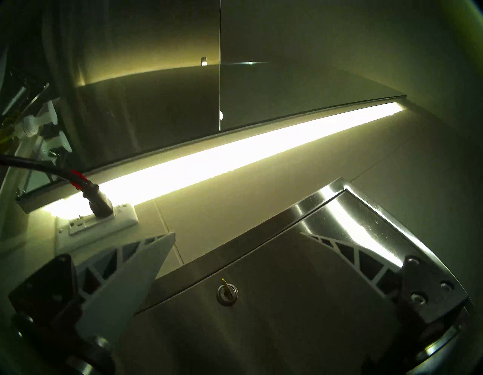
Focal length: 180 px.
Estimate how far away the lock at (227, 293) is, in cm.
18.0
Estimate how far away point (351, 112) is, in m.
0.517
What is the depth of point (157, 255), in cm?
9.1
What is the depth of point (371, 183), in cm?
32.6
